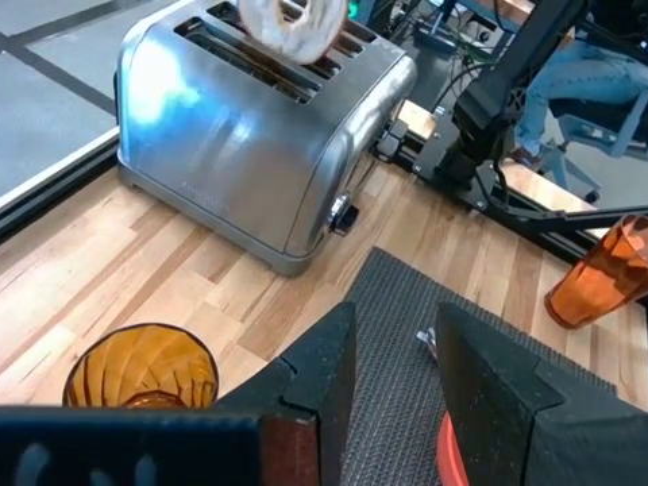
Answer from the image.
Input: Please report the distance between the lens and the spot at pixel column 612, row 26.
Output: 55.8 in
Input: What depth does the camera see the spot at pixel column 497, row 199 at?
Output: 26.3 in
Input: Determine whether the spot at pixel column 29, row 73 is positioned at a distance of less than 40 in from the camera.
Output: nope
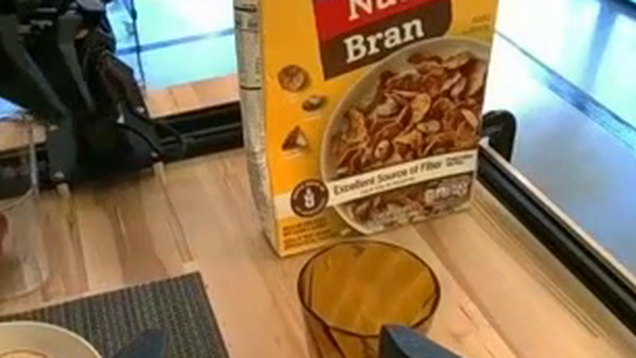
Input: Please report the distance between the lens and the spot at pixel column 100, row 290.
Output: 23.4 in
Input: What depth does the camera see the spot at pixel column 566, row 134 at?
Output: 103.6 in
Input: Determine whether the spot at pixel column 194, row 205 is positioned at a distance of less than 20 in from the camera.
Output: nope
